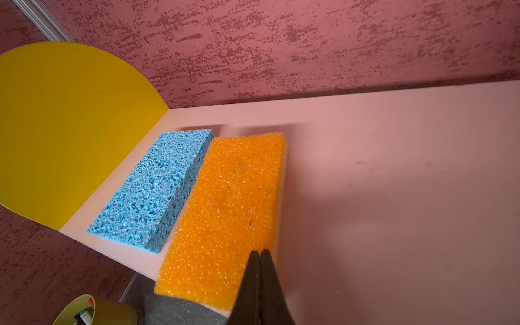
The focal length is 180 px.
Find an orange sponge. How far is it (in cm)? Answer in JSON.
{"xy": [230, 217], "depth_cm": 11.7}
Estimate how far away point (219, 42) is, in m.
0.341
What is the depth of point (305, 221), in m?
0.124
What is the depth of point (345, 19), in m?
0.259
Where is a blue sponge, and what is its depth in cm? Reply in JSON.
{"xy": [136, 219], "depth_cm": 15.1}
